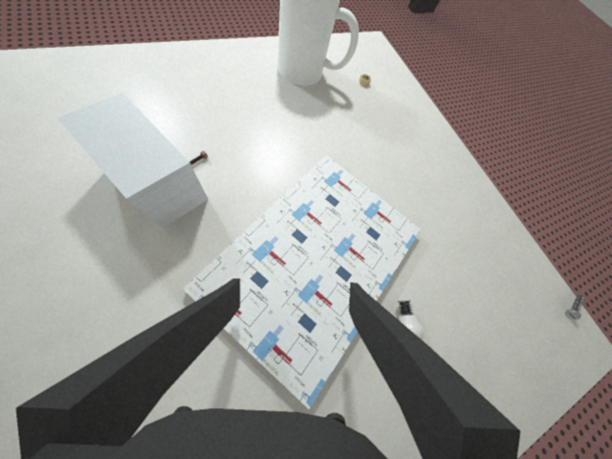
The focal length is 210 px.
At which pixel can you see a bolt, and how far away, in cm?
(199, 158), 24.1 cm

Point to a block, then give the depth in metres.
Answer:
(137, 158), 0.168 metres

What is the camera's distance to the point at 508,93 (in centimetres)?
159.3

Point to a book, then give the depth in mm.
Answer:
(308, 273), 210 mm

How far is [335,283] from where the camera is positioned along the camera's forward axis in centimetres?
21.2

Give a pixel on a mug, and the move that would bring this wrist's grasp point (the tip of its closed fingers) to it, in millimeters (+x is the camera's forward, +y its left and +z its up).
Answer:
[311,38], offset (96, -15, 286)

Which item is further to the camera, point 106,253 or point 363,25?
point 363,25

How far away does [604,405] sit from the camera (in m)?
0.882

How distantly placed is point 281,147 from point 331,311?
0.659 feet

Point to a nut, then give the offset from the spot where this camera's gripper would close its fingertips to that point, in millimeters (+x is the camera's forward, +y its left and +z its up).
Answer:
[364,79], offset (166, -101, 284)

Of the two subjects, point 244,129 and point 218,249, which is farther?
point 244,129

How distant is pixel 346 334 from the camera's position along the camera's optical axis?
197 millimetres

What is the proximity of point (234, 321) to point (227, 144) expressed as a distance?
19.9 cm

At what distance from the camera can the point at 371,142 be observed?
30.2 cm

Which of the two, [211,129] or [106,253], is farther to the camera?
[211,129]

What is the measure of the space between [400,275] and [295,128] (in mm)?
226

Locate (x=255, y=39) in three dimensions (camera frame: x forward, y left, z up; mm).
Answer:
(337, 79, 298)

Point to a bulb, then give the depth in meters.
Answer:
(409, 318), 0.204 meters

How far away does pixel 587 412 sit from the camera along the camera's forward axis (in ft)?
2.821

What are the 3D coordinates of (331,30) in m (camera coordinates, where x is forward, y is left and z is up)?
(0.271, -0.032, 0.251)

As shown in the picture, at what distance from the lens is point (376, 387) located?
19.5cm

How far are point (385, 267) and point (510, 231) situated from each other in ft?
0.662

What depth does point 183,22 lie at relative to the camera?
126.1 cm
